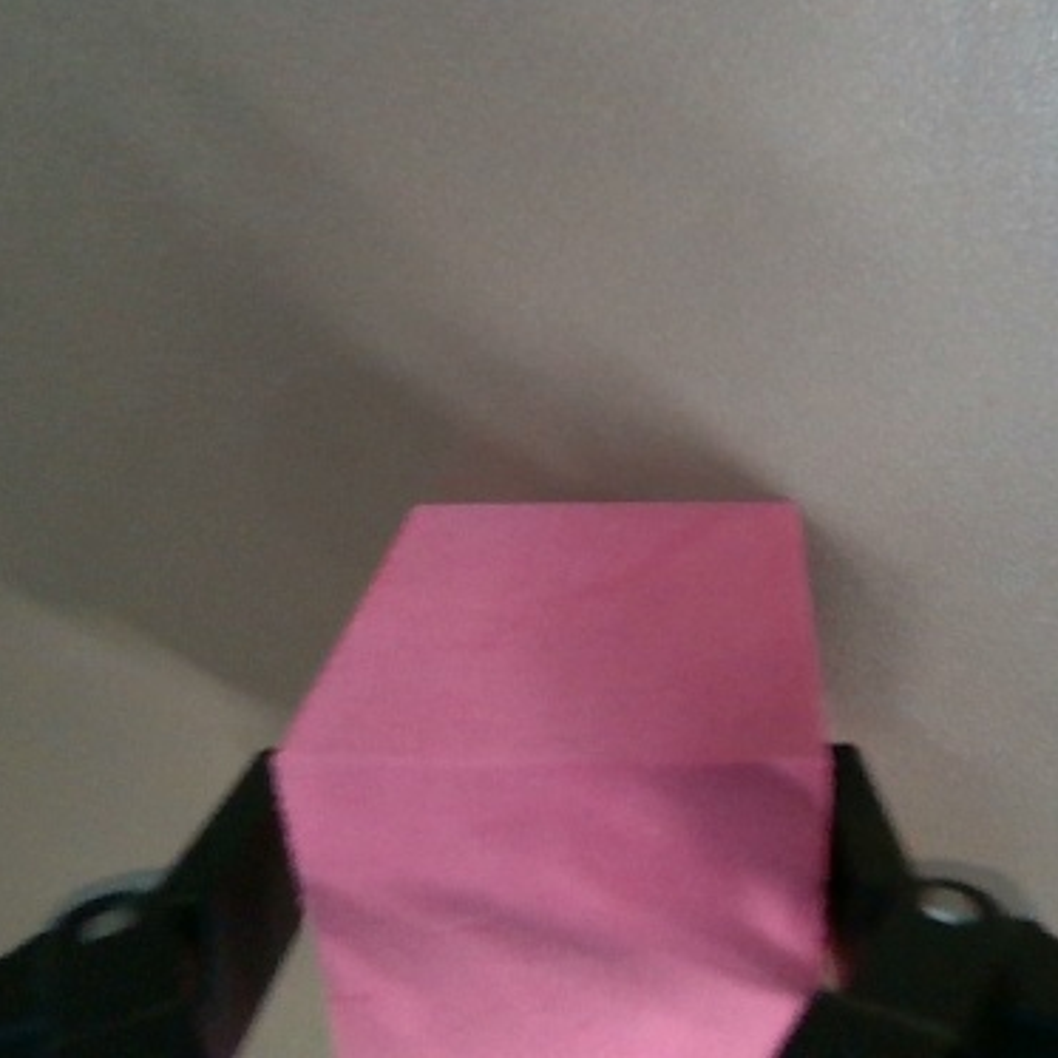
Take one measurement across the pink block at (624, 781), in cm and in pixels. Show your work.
Real size ≈ 5.6 cm
Endpoints: (279, 781), (829, 781)
Size in pixels = 829 − 279 = 550 px
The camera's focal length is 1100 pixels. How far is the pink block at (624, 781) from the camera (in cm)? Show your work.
Distance from the camera = focal length × real size ÷ size in pixels = 1100 × 5.6 ÷ 550 = 11.2 cm
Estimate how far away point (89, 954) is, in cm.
10.4
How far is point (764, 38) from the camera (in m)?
0.142
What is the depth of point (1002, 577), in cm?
16.4
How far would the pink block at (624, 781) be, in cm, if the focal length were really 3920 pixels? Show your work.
Distance from the camera = focal length × real size ÷ size in pixels = 3920 × 5.6 ÷ 550 = 39.9 cm
